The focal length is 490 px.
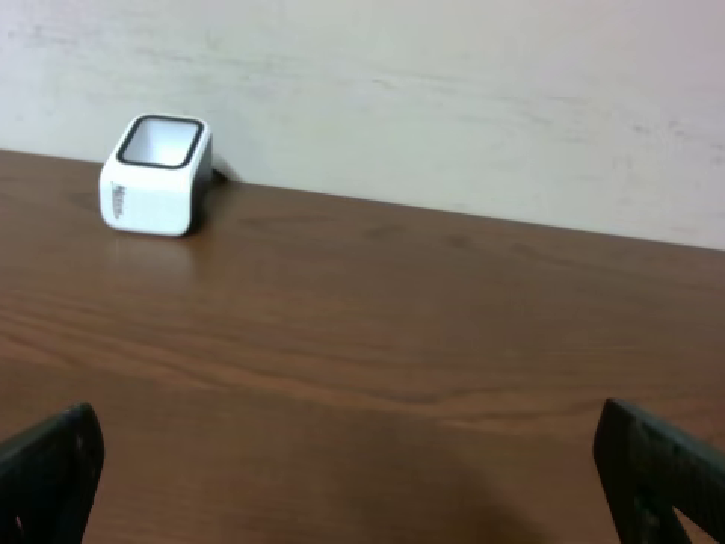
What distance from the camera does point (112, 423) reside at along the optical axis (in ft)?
0.932

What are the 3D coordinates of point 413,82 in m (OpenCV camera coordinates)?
(0.056, -0.210, 0.543)

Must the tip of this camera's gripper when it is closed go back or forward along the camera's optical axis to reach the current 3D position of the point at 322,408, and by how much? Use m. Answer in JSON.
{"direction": "forward", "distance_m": 0.223}

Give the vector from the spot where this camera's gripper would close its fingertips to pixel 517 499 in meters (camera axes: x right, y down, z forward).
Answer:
(0.092, 0.094, 0.186)

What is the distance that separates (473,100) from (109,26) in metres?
0.415

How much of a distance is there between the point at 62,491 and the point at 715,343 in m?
0.516

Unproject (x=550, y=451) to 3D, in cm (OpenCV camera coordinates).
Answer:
(11.9, 11.3, 31.4)

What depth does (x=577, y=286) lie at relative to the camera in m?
0.499

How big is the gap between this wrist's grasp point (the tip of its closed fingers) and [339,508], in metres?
0.189

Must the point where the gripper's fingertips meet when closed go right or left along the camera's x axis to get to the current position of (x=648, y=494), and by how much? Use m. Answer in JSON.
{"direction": "right", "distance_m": 0.053}

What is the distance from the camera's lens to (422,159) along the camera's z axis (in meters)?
0.587

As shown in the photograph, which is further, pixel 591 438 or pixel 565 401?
pixel 565 401

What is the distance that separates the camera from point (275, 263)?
46.1 cm

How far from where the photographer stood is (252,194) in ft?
1.933

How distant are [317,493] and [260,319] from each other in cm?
15.7

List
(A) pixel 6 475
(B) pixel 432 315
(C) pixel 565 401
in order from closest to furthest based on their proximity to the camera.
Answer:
1. (A) pixel 6 475
2. (C) pixel 565 401
3. (B) pixel 432 315

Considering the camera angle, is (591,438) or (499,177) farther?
(499,177)

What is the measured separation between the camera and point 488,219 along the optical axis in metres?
0.611

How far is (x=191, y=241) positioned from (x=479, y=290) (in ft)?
0.930

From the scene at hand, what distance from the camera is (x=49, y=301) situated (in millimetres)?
369

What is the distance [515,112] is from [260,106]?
0.290 m

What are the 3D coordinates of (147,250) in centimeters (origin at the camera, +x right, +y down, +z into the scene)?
(-20.3, -2.1, 45.2)

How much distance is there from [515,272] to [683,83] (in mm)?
277

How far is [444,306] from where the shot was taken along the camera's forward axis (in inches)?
17.24

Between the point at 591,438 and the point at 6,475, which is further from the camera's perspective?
the point at 591,438

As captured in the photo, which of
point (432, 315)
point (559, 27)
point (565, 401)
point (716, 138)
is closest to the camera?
point (565, 401)

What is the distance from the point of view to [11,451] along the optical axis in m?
0.071
